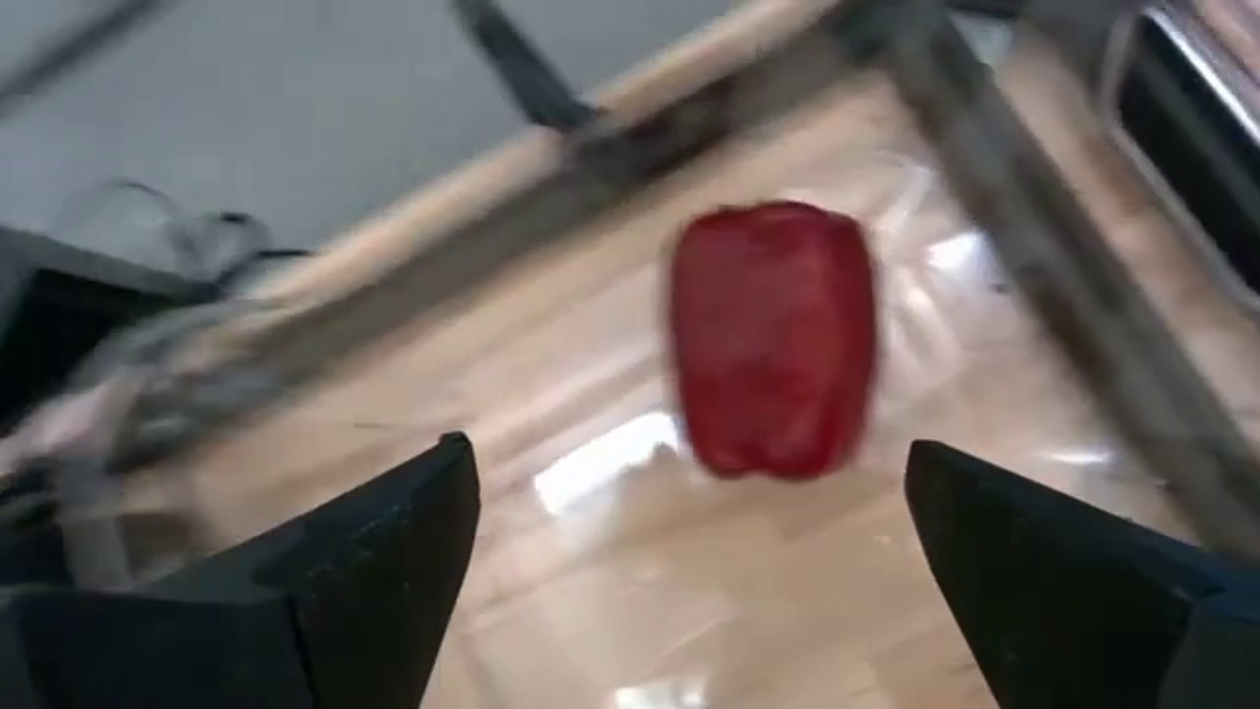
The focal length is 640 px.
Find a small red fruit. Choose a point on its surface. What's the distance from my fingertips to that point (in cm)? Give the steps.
Where the fingertips would meet: pixel (693, 466), depth ≈ 10.9 cm
Small red fruit: pixel (768, 341), depth ≈ 18.4 cm
Ahead = object depth − fingertip depth = 18.4 − 10.9 = 7.5 cm
Right of the fingertips ≈ 2.9 cm
Down from the fingertips ≈ -2.3 cm
Straight-line distance = √(ahead² + right² + down²) = √(7.5² + 2.9² + (-2.3)²) = 8.4 cm
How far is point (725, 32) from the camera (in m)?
0.236
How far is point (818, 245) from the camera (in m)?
0.188
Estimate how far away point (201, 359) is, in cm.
26.5
